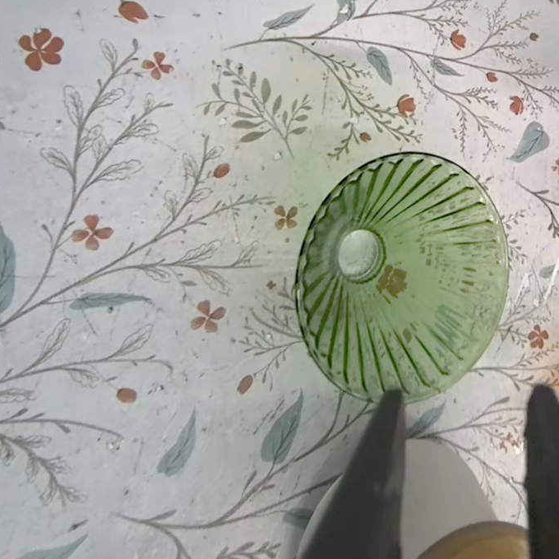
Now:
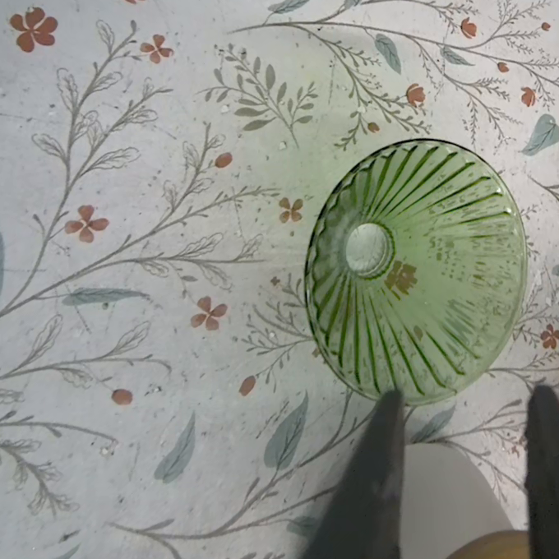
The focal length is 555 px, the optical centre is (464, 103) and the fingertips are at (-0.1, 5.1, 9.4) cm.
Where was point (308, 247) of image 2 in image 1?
[300, 255]
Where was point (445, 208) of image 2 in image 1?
[433, 215]
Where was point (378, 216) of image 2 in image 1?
[369, 223]
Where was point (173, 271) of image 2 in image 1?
[174, 277]
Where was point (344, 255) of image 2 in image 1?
[337, 260]
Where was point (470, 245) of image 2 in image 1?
[458, 251]
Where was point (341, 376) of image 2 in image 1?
[330, 375]
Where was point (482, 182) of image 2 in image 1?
[467, 191]
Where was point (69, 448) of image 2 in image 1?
[77, 443]
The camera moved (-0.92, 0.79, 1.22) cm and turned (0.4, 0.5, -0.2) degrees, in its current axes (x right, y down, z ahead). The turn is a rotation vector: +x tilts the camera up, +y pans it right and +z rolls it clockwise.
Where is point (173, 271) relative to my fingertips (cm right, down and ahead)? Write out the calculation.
Match in image 1: (174, 277)
Lens distortion: small, but non-square pixels can throw off triangulation
Estimated depth ≈ 24.6 cm
Right of the camera ≈ -12.9 cm
Down from the camera ≈ 7.0 cm
Offset = (right, down, depth) - fingertips = (-12.9, 7.0, 24.6) - (-0.1, 5.1, 9.4) = (-12.8, 1.9, 15.2) cm
Between the fingers? no
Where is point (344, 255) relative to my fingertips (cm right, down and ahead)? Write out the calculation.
Match in image 1: (337, 260)
Lens distortion: small
Corrected for the turn = (337, 260) rotated by (-0.4, -0.5, 0.2) degrees = (331, 264)
Parallax in x = 331 - 344 = -13 px
Pixels from centre = 331 - 464 = -133 px
Depth = (focal length · move right - pixels from centre · move ahead) / parallax = (555 · (-0.92) - (-133) · 1.22) / (-13) = (-510.6 - (-162.26)) / (-13) = -348.34 / (-13) = 26.8 cm
Right of the camera ≈ -5.8 cm
Down from the camera ≈ 6.8 cm
Offset = (right, down, depth) - fingertips = (-5.8, 6.8, 26.8) - (-0.1, 5.1, 9.4) = (-5.7, 1.7, 17.4) cm
Between the fingers? no
